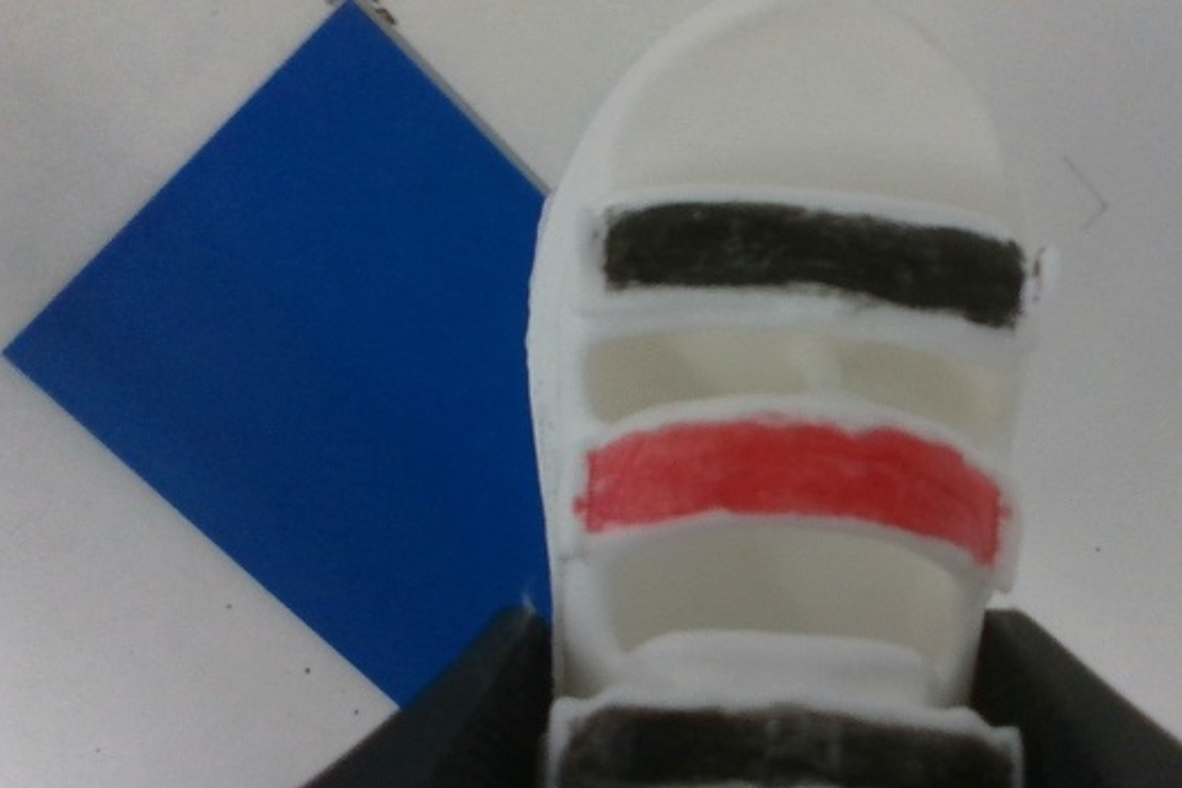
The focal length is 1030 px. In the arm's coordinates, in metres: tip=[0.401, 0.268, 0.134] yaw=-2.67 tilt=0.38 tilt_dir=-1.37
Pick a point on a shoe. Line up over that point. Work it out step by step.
Shoe: at (789, 342)
Going straight down, the gripper lands at: (747, 693)
Offset right in the image ~ -0.001 m
Offset up in the image ~ 0.038 m
Image right, in the arm's axes = (cos(yaw), sin(yaw)) = (cos(-2.67), sin(-2.67)) = (-0.891, -0.454)
Image up, in the arm's axes = (-sin(yaw), cos(yaw)) = (0.454, -0.891)
Move = offset right * image right + offset up * image up = -0.001 * (-0.891, -0.454) + 0.038 * (0.454, -0.891) = (0.018, -0.033) m
Goal = tip + move = (0.401, 0.268) + (0.018, -0.033) = (0.419, 0.235) m
Distance to move = sqrt(0.018**2 + (-0.033)**2) = 0.038 m
Lined up to begin with (within 0.02 m)? 0.038 >= 0.02, so no
